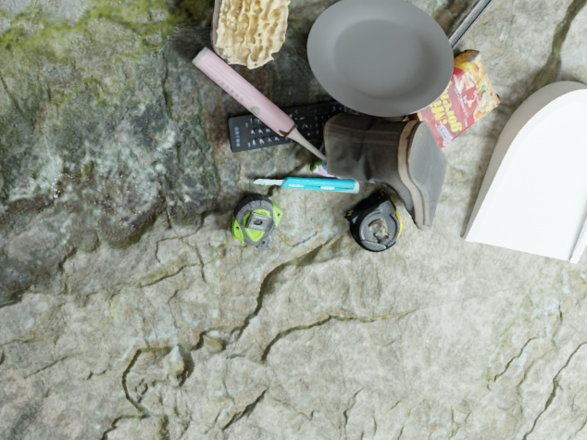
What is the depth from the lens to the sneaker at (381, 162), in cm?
105.8
